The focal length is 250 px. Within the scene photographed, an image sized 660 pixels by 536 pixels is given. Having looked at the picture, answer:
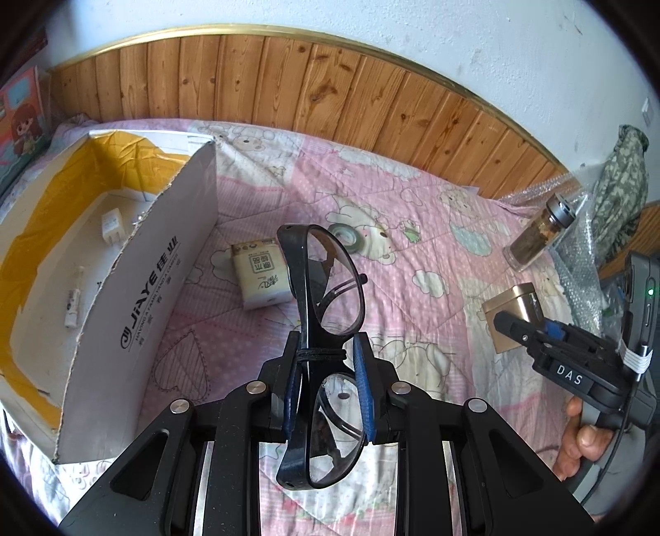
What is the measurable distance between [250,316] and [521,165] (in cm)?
70.8

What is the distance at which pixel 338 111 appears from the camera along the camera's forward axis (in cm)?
44.3

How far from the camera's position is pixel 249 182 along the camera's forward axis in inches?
14.34

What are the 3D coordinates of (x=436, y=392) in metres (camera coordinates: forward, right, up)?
(0.250, 0.126, -0.136)

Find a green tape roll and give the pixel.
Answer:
[345,235]

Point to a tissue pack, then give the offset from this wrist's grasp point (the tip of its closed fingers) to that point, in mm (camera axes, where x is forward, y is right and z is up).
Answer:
[260, 276], offset (121, -66, 31)

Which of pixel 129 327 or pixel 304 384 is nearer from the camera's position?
pixel 304 384

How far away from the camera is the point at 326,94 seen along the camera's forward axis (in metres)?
0.412

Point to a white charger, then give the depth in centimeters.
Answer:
(111, 225), 23.5 centimeters

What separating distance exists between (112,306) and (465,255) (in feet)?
1.566

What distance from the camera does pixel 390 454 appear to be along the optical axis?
20.1 cm

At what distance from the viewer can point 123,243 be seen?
0.249m

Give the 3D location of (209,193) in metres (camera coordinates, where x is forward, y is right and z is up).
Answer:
(0.248, -0.128, 0.088)

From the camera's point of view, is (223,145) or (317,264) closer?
(317,264)

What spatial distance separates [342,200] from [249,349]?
25.6 cm

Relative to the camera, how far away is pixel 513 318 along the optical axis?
0.167 m

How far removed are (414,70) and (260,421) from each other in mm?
550

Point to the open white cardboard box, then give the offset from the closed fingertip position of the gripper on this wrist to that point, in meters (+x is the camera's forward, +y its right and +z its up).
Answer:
(165,256), offset (0.053, -0.135, 0.049)

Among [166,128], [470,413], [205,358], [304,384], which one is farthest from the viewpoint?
[166,128]

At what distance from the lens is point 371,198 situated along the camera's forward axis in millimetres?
415

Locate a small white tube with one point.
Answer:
[73,305]

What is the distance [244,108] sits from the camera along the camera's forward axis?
0.433 m
